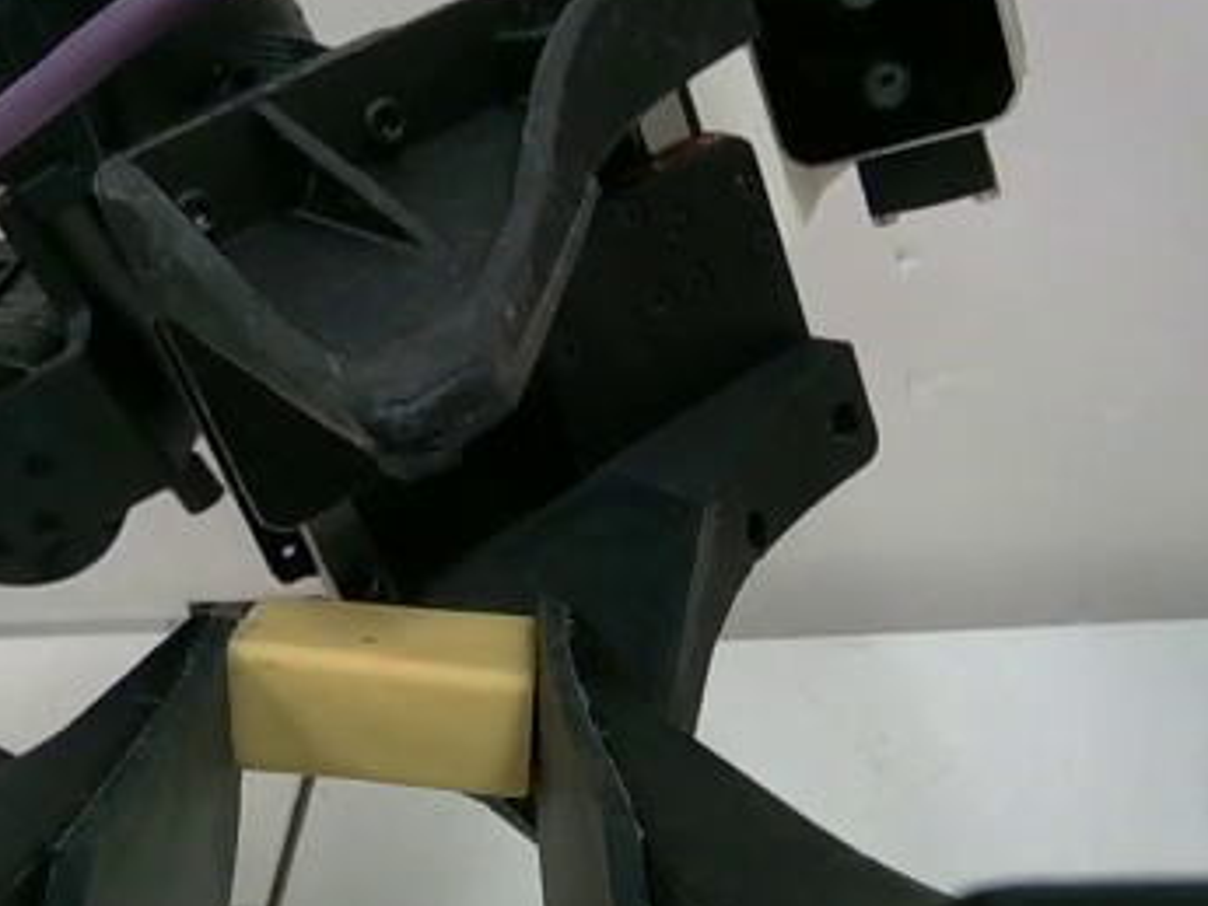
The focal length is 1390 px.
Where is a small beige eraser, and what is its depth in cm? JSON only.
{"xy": [383, 690], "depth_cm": 13.2}
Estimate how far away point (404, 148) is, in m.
0.197
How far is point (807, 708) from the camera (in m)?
0.610
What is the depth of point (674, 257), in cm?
22.5
